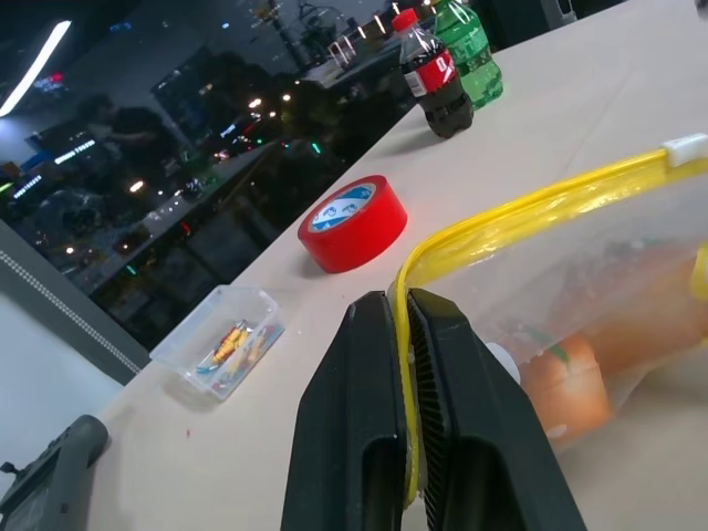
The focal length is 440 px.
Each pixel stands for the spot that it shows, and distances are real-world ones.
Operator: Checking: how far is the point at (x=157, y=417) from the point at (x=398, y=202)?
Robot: 30.5 centimetres
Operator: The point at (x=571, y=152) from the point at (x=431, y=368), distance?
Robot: 35.7 centimetres
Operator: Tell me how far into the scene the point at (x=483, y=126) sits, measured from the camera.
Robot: 51.2 centimetres
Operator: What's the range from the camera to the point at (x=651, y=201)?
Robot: 12.1 centimetres
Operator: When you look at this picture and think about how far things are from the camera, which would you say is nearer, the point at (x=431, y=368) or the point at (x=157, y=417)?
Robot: the point at (x=431, y=368)
